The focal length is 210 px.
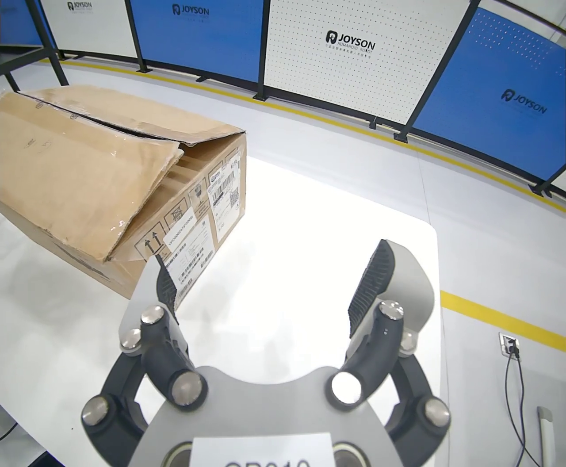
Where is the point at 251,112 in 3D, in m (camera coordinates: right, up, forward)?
(-0.216, 1.110, 1.968)

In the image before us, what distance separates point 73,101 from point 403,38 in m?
2.26

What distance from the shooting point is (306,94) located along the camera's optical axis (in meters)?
2.08

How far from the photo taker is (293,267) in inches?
14.43

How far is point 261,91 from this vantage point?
2.17 metres

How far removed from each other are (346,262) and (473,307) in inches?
44.95

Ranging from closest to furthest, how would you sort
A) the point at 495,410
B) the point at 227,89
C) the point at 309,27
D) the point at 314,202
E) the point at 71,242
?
the point at 71,242, the point at 314,202, the point at 495,410, the point at 309,27, the point at 227,89

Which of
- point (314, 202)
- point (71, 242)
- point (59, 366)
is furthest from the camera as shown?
point (314, 202)

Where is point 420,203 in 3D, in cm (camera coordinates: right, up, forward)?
(103.9, 20.6, 147.9)

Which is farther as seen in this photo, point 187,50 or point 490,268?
point 187,50

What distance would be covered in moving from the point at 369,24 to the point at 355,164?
1.12 meters

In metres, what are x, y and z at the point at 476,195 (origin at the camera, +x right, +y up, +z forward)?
(1.651, 0.306, 1.638)

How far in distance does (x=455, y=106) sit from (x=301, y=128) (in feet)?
4.45

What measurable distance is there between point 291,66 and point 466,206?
191.4 centimetres

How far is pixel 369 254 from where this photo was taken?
39.9 cm

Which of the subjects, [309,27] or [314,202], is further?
[309,27]

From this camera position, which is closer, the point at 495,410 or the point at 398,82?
the point at 495,410

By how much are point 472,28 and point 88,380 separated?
2.60 meters

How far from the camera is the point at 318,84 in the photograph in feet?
6.49

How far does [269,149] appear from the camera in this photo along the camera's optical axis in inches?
64.88

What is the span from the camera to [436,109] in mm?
1795

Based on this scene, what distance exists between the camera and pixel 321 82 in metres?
1.96

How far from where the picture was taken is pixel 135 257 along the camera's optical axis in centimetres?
20.2
